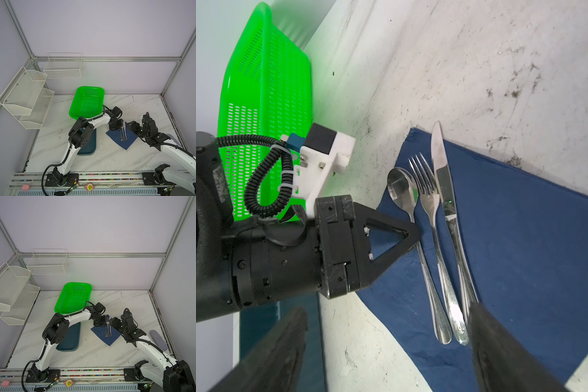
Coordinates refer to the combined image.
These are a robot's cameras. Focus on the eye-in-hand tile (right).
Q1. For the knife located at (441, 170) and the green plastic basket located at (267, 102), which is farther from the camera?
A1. green plastic basket

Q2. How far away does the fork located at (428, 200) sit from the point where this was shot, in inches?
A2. 8.9

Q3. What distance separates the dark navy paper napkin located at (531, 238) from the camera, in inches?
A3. 6.6

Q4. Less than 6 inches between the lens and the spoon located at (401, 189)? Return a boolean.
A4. False

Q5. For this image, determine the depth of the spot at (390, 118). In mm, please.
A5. 274

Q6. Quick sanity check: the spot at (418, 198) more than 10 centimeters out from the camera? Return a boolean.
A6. True

